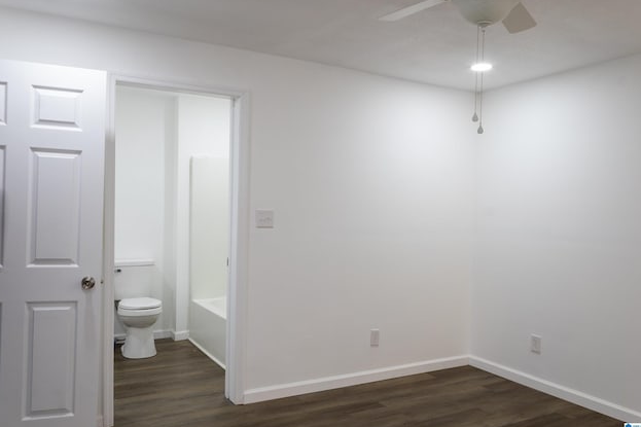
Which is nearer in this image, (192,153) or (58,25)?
(58,25)

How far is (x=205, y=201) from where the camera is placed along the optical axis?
16.9 ft

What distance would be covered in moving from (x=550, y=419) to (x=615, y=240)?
125 cm

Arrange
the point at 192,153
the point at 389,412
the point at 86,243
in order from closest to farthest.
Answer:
the point at 86,243 → the point at 389,412 → the point at 192,153

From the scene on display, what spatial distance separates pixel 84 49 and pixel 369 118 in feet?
6.67

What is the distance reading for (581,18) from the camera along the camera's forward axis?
2.75m

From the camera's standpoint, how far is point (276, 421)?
3.25 meters

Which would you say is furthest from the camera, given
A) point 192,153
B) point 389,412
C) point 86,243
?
point 192,153

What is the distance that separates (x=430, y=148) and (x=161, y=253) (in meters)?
2.85

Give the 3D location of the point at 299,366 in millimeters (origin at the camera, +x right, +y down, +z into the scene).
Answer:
(-148, 1099, 3754)

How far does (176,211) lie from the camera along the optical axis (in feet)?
16.9

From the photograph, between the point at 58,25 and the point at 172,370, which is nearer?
the point at 58,25

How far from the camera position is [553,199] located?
389cm

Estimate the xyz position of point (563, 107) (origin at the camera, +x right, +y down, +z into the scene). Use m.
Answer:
(1.78, -0.77, 3.83)

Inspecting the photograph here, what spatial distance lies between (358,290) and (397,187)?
34.6 inches

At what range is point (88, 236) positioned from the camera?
9.33 feet

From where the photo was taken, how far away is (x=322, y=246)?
384 cm

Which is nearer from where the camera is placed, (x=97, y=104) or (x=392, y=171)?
(x=97, y=104)

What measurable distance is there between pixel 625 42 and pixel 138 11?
9.25 ft

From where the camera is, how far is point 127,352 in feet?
15.0

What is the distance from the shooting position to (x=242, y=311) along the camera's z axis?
11.6ft

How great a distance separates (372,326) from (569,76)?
2346 millimetres

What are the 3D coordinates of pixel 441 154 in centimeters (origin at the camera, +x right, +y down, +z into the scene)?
(102, -49, 442)
